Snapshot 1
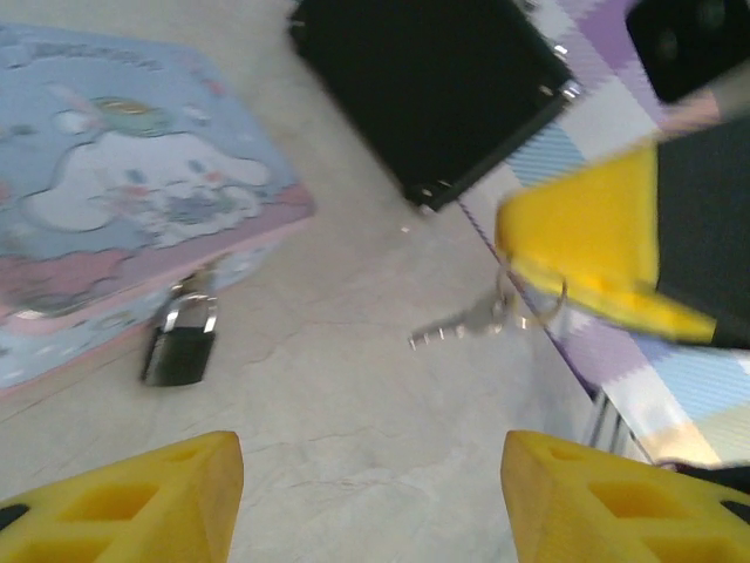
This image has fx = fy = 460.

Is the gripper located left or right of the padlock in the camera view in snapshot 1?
Right
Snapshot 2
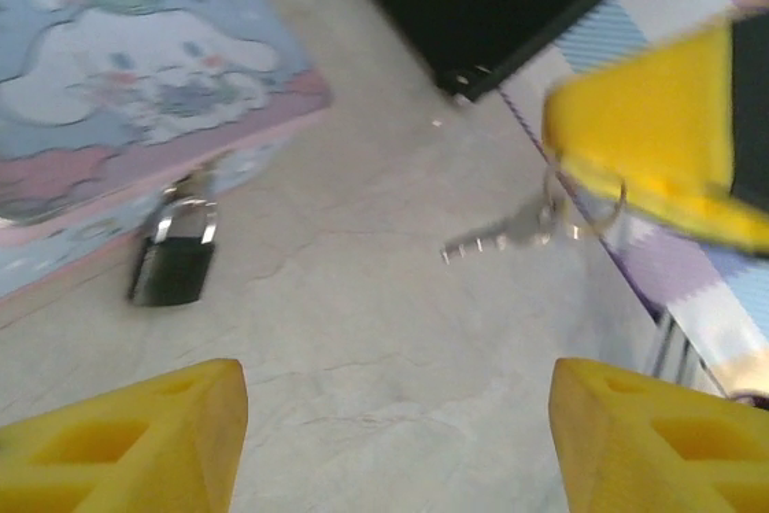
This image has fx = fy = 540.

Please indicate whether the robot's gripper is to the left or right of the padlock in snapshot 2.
Right
